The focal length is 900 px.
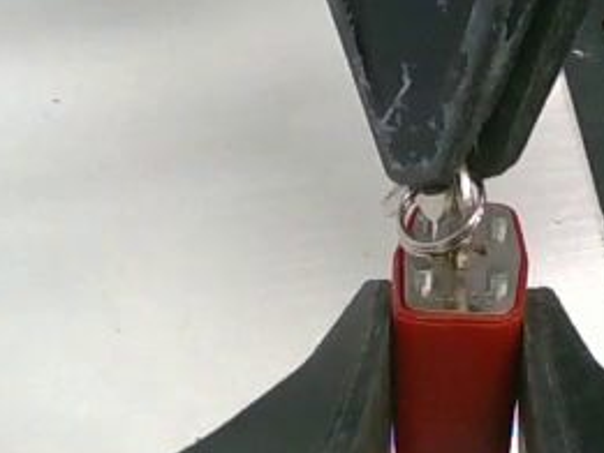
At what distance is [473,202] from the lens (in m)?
0.122

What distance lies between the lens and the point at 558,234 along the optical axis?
0.244 metres

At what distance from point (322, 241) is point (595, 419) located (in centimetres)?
16.6

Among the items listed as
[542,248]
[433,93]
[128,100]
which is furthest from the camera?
[128,100]

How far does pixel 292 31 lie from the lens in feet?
0.890

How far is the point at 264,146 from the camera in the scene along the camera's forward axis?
0.261 meters

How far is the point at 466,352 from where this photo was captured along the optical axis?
4.67 inches

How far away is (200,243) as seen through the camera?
0.254 metres

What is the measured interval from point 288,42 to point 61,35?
6.6 centimetres

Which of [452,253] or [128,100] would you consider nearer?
[452,253]

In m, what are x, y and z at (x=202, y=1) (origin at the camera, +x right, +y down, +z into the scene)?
(-0.029, -0.068, 0.278)

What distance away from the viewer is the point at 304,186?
0.841ft

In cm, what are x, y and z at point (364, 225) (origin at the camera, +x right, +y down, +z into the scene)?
(1.8, 0.0, 25.1)

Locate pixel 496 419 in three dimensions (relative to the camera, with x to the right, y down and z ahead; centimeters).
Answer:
(2.7, 2.7, 12.3)

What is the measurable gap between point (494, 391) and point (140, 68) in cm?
18.1

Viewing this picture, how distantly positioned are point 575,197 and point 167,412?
0.405 ft

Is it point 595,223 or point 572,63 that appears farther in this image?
point 572,63

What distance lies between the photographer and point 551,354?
108 millimetres

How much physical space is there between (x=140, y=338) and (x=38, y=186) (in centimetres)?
5.3

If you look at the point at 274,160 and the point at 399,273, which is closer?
the point at 399,273

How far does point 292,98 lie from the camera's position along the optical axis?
26.5cm

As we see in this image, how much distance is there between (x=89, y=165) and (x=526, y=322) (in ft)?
0.562

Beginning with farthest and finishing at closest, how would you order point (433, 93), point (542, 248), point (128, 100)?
point (128, 100) > point (542, 248) > point (433, 93)
